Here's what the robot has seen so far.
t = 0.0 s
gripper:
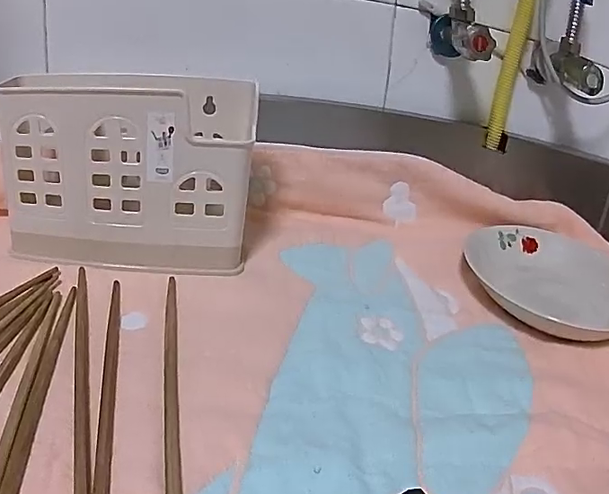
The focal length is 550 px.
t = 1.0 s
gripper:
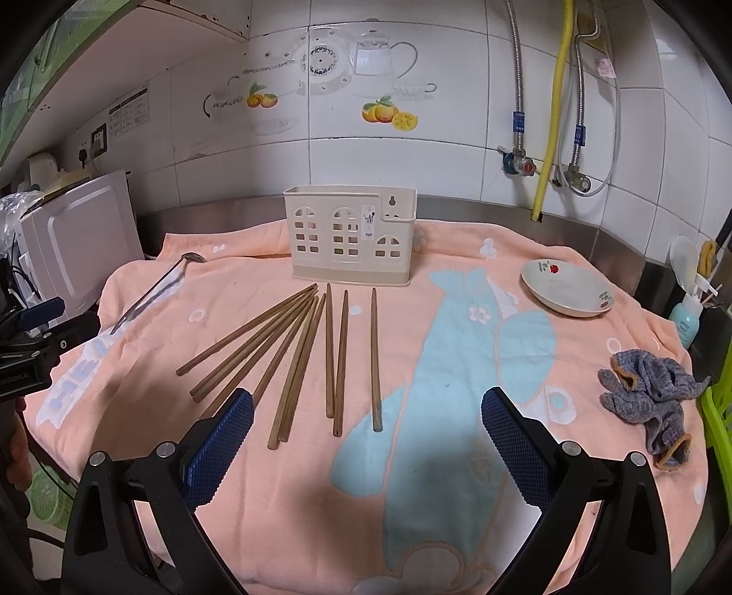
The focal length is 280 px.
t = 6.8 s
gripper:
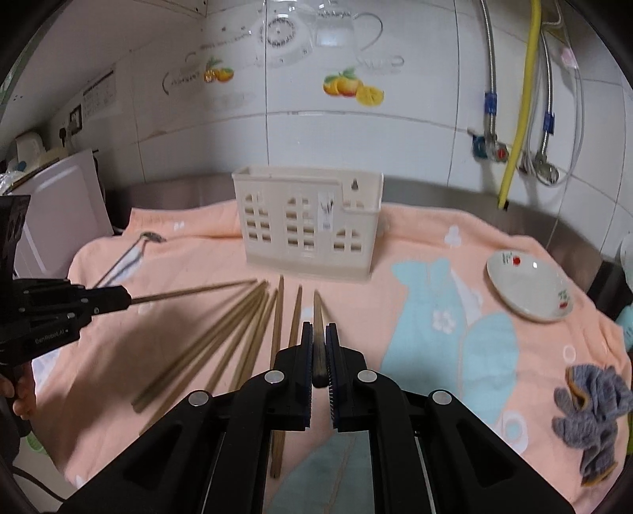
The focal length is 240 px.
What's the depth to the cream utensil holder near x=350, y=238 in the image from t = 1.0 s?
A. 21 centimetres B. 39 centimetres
B
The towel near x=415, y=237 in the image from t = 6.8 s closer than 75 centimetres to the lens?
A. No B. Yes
B
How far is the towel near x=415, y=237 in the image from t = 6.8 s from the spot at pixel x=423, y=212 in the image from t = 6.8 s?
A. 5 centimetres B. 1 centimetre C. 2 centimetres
A
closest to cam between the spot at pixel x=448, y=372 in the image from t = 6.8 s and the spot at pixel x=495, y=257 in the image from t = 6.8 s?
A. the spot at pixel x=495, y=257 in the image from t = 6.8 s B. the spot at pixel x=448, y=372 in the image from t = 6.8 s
B
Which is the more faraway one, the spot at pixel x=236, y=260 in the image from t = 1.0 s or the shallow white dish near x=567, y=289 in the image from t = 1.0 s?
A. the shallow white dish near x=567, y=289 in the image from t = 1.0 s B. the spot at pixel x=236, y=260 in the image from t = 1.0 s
B
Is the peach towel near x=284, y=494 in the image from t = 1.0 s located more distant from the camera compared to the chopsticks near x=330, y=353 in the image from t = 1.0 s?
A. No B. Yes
A
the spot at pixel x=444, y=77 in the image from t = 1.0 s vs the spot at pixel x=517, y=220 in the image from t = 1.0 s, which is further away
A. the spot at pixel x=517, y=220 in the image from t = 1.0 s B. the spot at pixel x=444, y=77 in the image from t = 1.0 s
A
